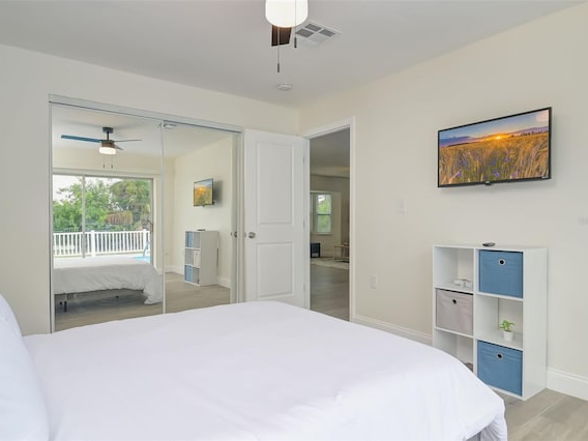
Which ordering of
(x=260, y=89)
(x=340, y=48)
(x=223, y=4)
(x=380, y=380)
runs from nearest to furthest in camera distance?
(x=380, y=380) < (x=223, y=4) < (x=340, y=48) < (x=260, y=89)

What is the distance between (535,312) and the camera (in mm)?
2515

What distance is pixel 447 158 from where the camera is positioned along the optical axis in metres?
3.13

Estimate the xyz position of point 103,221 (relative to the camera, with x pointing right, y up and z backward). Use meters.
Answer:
(-1.92, 0.00, -3.68)

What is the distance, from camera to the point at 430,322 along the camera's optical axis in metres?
3.36

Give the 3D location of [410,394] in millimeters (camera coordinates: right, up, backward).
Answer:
(386, -579, -1242)

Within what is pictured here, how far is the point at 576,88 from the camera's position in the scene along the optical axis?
8.24 ft

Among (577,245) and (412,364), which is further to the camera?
(577,245)

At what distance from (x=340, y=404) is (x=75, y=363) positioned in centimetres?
97

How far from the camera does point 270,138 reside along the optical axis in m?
4.47

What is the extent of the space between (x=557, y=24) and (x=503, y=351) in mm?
2256

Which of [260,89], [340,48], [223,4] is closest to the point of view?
[223,4]

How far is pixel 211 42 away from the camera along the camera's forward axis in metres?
3.00

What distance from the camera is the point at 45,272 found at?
319 centimetres

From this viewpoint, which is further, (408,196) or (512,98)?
(408,196)

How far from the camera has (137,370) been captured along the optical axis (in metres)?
1.29

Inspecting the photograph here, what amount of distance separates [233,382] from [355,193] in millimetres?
3103

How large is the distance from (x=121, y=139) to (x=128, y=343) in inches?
107

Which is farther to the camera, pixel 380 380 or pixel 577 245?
pixel 577 245

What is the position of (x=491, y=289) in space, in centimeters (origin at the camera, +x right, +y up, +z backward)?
(136, -48, -260)

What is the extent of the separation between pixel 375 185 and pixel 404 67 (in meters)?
1.15

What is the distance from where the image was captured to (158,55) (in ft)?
10.5

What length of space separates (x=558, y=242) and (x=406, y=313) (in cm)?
143
